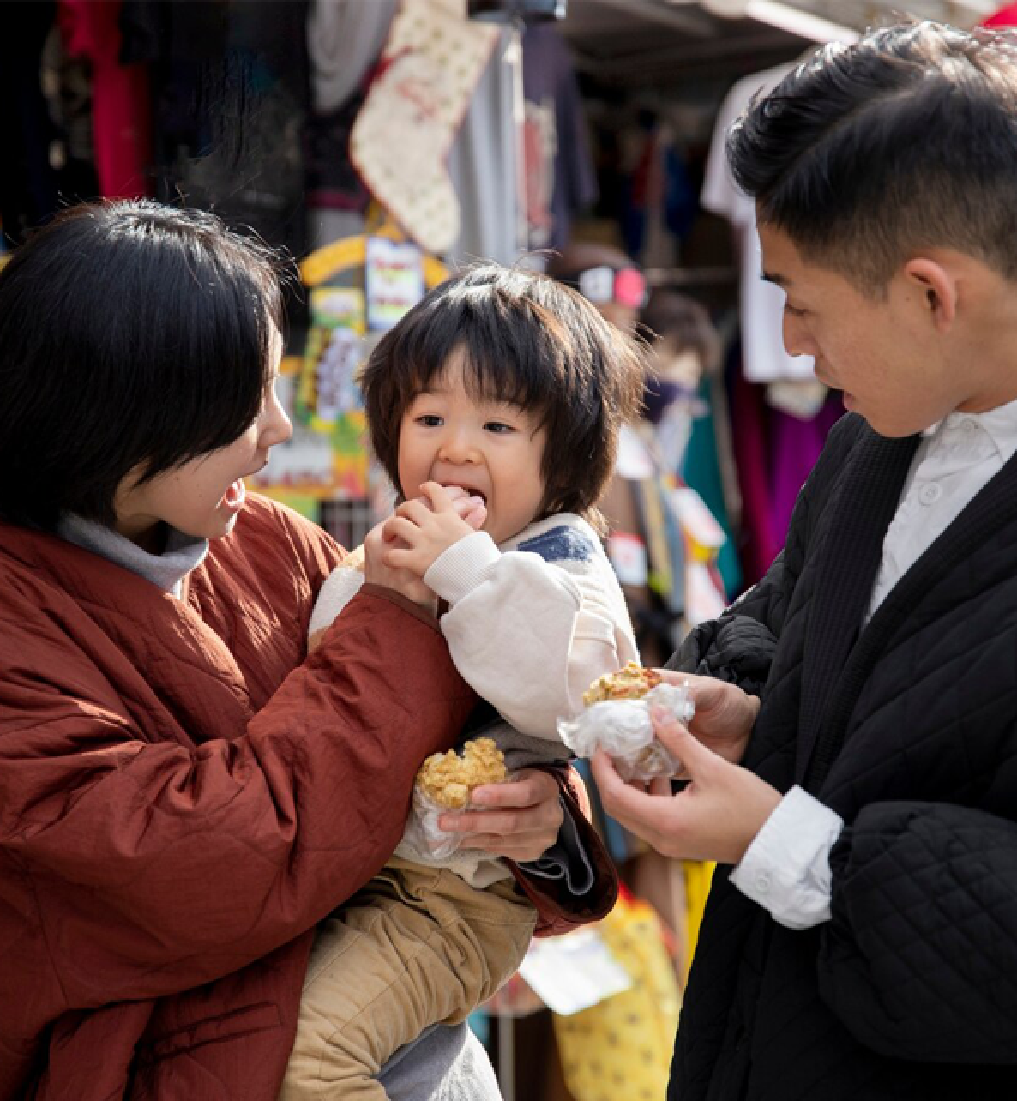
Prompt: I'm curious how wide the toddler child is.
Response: roughly 0.7 feet

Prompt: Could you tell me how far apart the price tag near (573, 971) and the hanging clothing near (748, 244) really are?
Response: roughly 4.4 feet

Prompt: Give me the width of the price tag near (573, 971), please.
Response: roughly 0.3 feet

